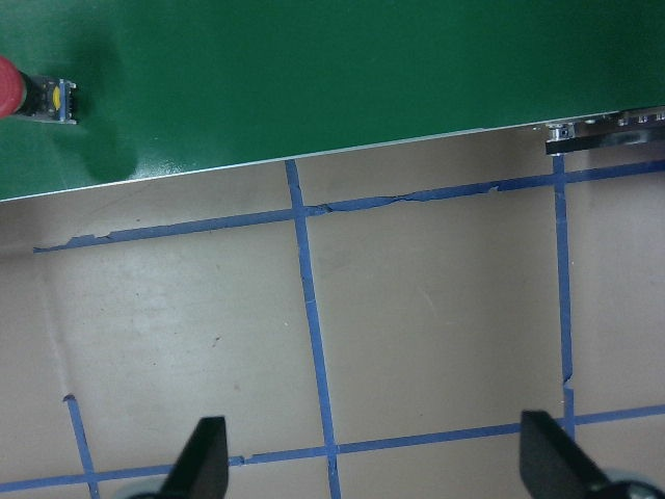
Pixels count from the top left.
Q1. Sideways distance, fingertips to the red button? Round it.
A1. Close to 8 inches left.

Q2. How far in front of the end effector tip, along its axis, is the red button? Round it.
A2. The red button is 6 inches ahead.

